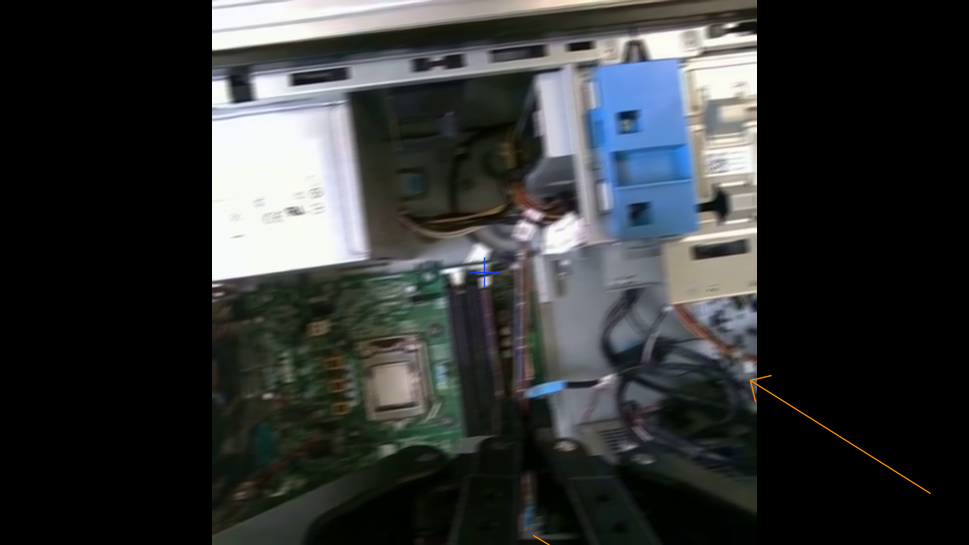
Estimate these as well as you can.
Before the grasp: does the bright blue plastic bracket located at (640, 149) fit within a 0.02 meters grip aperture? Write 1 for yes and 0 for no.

0

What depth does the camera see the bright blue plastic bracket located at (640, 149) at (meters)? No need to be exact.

The depth is 0.21 meters.

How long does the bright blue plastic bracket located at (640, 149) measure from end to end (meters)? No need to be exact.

0.08 meters.

